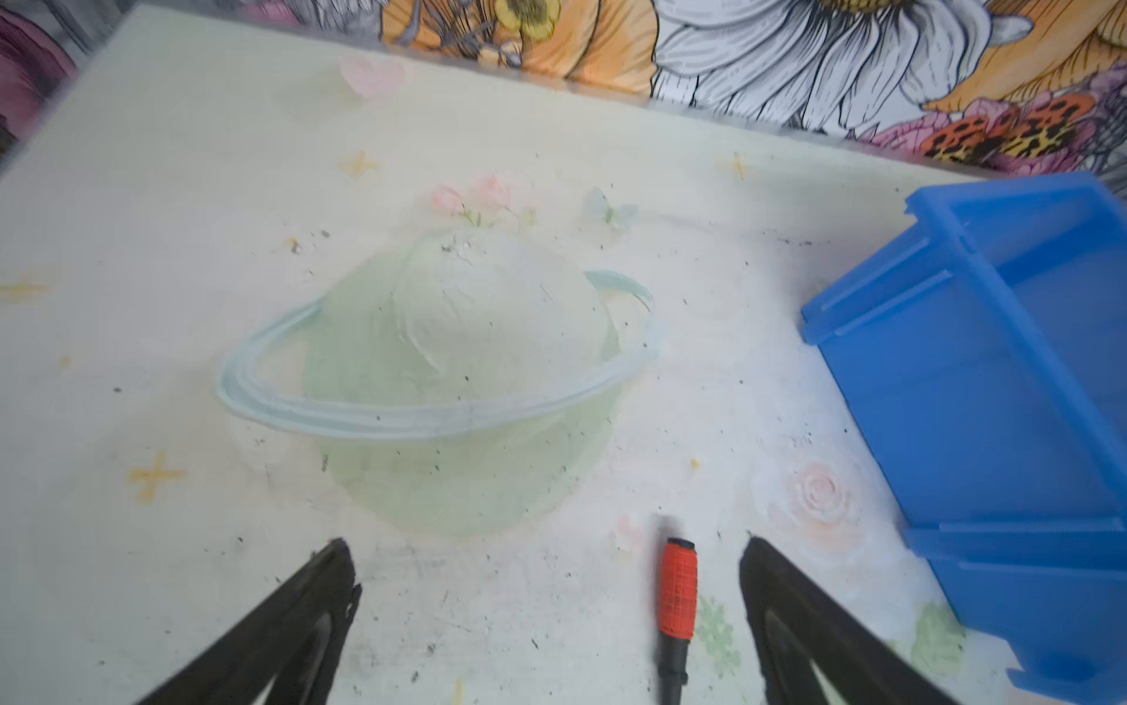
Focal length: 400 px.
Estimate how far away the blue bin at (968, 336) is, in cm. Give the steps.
Physical span ≈ 23.8 cm
Edge pixels: (964, 185), (964, 623)
Apparent span = 623 - 185 = 438 px
Distance = focal length × physical span / apparent span = 400 × 23.8 / 438 = 21.7 cm
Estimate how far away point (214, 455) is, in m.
0.21
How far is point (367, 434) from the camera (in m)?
0.22
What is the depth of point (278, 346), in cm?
23.4
